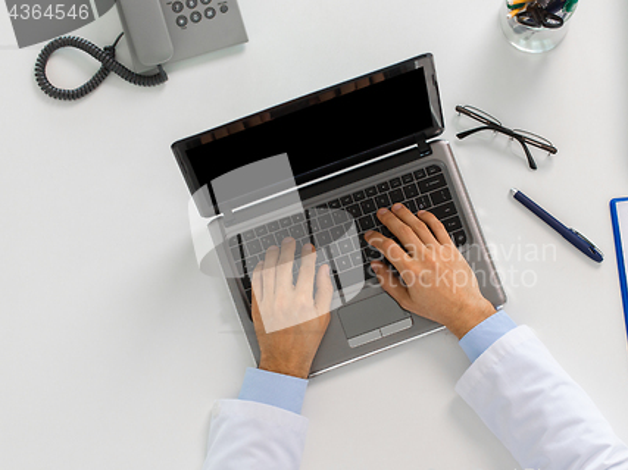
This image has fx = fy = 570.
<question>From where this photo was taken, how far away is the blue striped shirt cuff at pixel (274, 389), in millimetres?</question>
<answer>about 694 millimeters</answer>
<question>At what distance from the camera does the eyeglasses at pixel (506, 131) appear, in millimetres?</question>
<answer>about 713 millimeters</answer>
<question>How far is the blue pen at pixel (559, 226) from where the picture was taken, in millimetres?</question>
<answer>about 709 millimeters</answer>
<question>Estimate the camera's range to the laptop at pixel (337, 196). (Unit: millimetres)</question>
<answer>about 702 millimeters</answer>
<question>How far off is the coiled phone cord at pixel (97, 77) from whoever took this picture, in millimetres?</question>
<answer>about 734 millimeters</answer>
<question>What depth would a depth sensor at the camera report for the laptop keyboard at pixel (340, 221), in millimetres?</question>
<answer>about 701 millimeters</answer>
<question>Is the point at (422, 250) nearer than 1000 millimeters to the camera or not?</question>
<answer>yes</answer>
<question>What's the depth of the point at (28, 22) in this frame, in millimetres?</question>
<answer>about 742 millimeters</answer>
